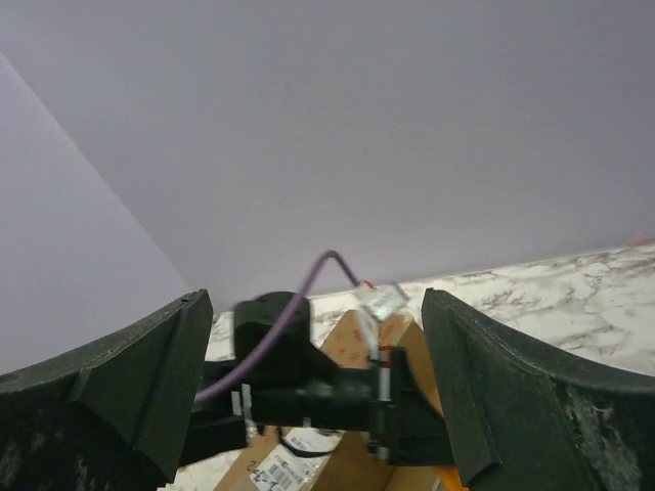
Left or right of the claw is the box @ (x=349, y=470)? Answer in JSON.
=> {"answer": "right"}
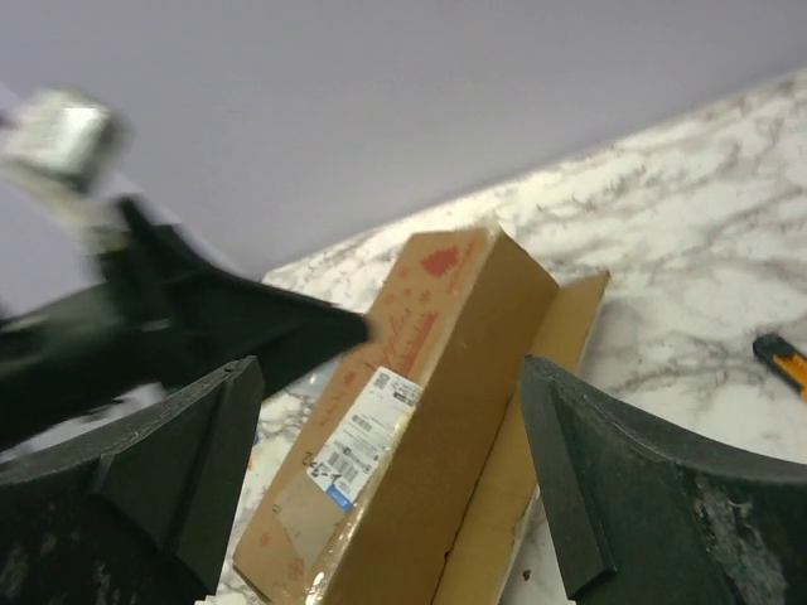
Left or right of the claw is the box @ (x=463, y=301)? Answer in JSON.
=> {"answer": "right"}
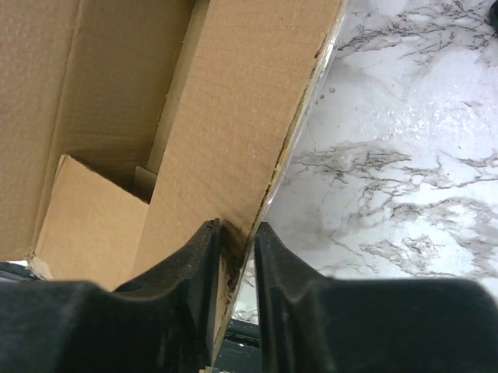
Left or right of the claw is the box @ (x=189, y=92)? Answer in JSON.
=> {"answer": "left"}
